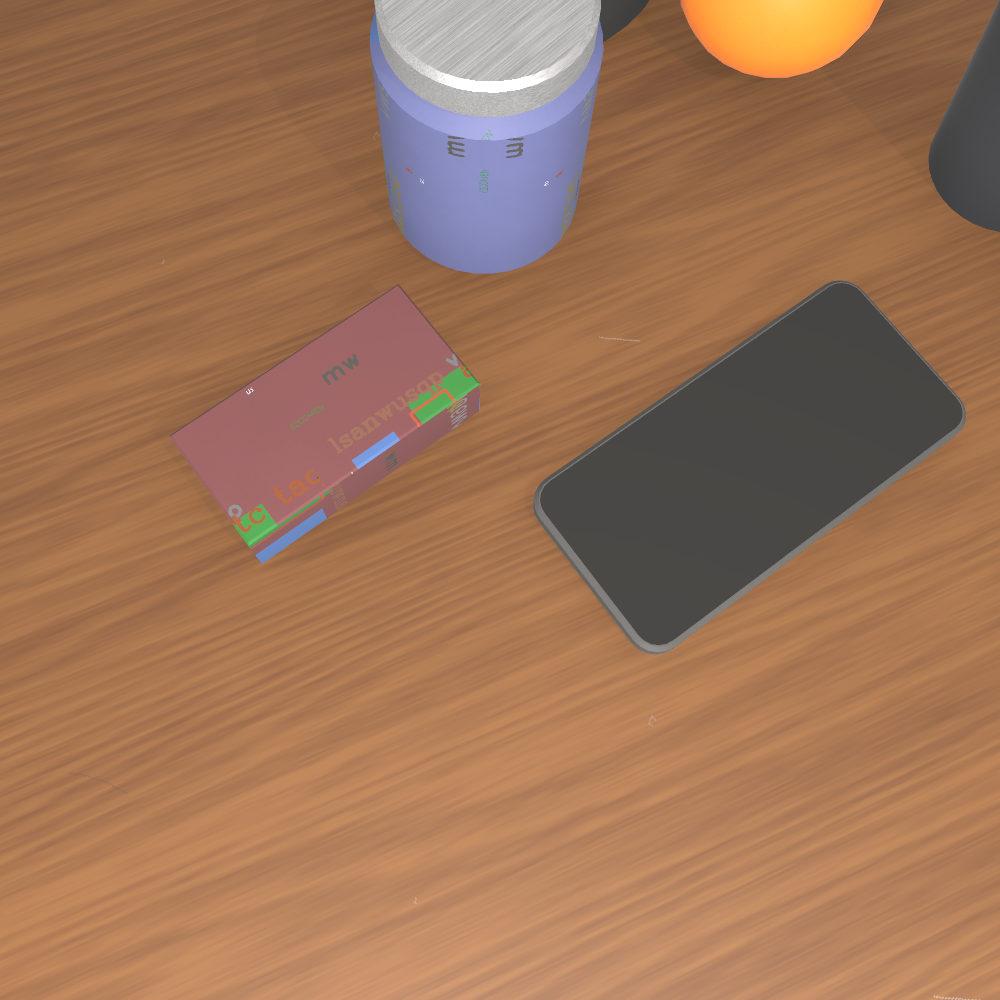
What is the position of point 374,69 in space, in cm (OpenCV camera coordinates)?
(-3.8, -12.9, 32.7)

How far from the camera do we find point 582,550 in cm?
36.5

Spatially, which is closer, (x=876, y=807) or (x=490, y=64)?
(x=490, y=64)

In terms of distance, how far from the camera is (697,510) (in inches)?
14.59

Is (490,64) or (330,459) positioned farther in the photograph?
(330,459)

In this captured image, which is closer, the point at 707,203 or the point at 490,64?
the point at 490,64

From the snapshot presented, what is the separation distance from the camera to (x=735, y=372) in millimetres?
386

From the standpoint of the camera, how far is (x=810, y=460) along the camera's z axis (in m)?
0.38

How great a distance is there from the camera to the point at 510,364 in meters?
0.39

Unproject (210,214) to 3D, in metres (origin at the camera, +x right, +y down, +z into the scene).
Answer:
(-0.108, -0.106, 0.407)

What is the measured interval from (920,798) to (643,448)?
5.72 inches

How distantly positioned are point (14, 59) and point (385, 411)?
0.22 m

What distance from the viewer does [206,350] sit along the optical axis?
0.39 meters

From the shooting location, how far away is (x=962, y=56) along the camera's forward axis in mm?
438

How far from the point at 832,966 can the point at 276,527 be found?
221mm

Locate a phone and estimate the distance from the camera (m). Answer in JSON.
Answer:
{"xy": [746, 465], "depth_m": 0.376}

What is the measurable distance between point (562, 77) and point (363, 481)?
142mm

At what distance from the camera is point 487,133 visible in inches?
12.56
